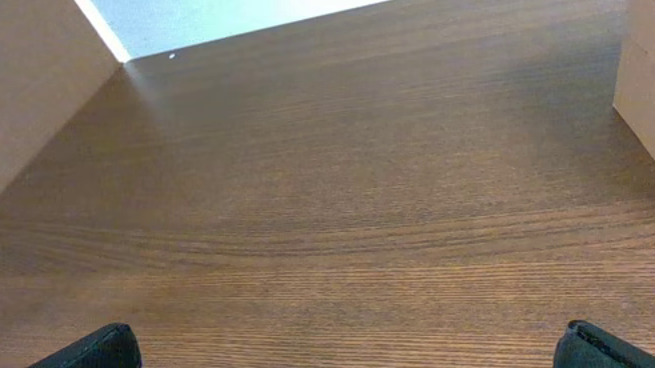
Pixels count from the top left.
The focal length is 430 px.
From this vantage point, how far off is pixel (338,72) in cm? Answer in JSON. Answer: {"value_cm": 48.2}
Please tell me the depth of pixel (175,280) as seen from the camera. (in cm) Answer in JSON. Answer: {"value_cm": 33.1}
Please tell me the depth of pixel (359,239) as seen from the camera. (in cm) Answer in JSON. Answer: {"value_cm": 30.0}
For pixel (12,38) and pixel (464,324), whose distance to the camera is larger? Answer in JSON. Answer: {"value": "pixel (12,38)"}
What's the depth to pixel (322,240) in cm? Answer in JSON. Answer: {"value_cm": 31.0}
does pixel (66,276) sit further than 30 cm away from the lens
Answer in JSON. Answer: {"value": true}
Based on this photo, what's the distance between pixel (359,239) and pixel (66,276) in cm? Answer in JSON. Answer: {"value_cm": 25.9}
